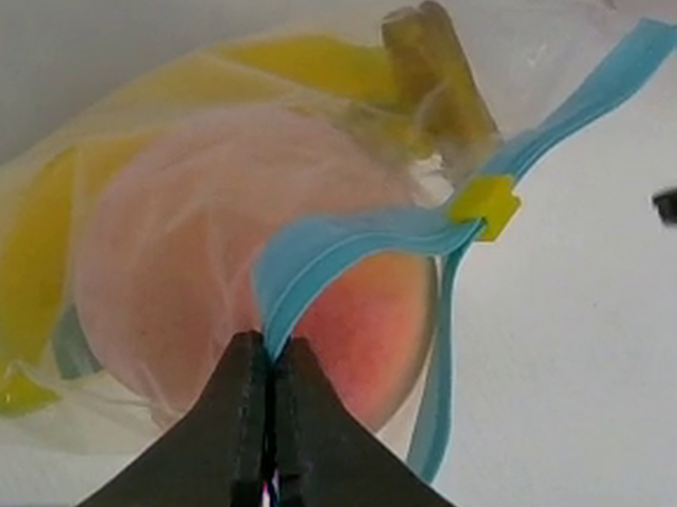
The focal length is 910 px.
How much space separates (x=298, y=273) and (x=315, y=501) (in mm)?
66

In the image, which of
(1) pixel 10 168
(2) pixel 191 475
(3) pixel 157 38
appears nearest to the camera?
(2) pixel 191 475

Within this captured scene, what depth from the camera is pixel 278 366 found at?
0.129 m

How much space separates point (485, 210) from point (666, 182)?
0.270 m

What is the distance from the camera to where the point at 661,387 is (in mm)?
409

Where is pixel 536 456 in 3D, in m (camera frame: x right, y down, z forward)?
(0.081, 0.084, 0.381)

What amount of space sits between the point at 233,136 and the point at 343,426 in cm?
9.9

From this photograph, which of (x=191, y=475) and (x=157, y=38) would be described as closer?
(x=191, y=475)

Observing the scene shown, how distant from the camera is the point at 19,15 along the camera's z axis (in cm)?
31.0

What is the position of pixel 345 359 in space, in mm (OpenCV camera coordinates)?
(1, 19, 161)

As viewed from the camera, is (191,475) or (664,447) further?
(664,447)

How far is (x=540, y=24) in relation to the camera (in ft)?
1.275

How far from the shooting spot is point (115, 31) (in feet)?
1.061

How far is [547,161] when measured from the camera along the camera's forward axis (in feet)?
1.288

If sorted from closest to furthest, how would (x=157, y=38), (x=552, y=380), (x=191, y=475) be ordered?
(x=191, y=475) → (x=157, y=38) → (x=552, y=380)

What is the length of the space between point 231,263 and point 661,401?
0.298 metres

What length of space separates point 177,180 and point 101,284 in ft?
0.088

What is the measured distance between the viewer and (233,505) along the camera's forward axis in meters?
0.080

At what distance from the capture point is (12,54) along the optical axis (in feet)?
1.013

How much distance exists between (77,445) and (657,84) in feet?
0.972

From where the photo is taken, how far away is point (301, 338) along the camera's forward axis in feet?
0.475

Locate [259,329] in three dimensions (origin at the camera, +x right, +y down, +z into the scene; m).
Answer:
(-0.013, 0.013, 0.152)

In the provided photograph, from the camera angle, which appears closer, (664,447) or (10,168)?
(10,168)
